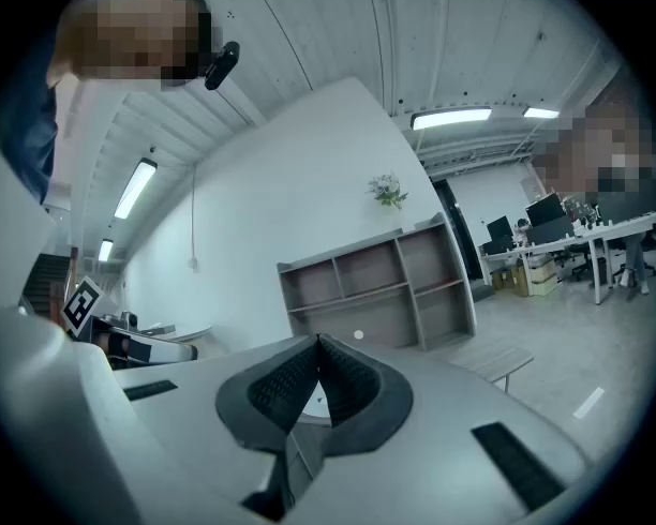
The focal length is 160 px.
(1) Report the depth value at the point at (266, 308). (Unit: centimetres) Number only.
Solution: 101.4
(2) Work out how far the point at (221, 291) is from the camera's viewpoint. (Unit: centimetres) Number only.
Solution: 113.5
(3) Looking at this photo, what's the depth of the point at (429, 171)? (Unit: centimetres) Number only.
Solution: 306.0
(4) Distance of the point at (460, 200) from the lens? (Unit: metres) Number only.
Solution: 3.112
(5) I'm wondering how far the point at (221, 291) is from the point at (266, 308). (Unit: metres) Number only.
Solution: 0.461
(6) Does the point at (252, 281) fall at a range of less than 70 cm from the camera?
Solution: No
